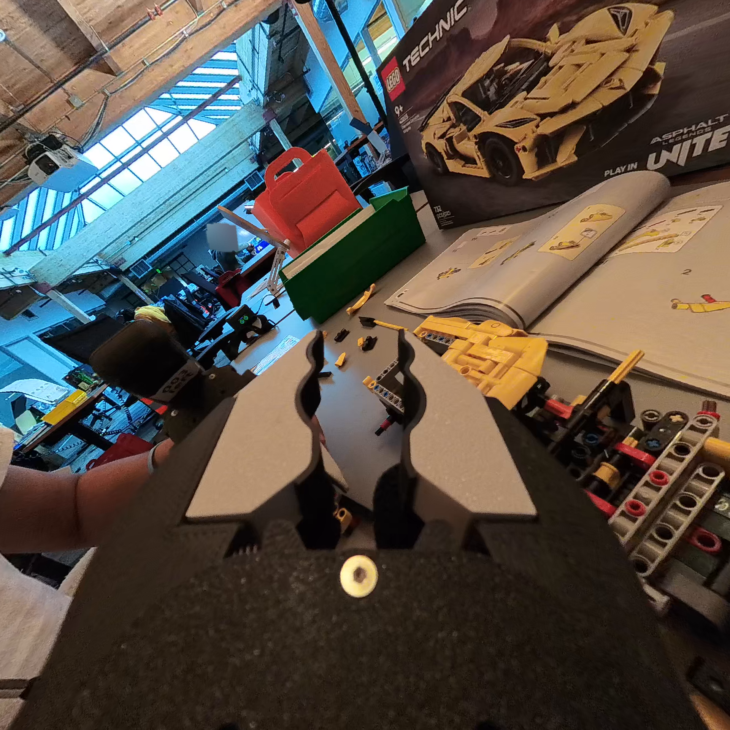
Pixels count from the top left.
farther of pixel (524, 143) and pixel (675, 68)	pixel (524, 143)
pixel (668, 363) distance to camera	17.5 cm
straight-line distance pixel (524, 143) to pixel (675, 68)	13.9 cm
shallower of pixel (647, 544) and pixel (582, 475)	pixel (647, 544)
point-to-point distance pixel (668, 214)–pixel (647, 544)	27.5 cm
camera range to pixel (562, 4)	27.8 cm
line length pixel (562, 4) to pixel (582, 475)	41.0 cm
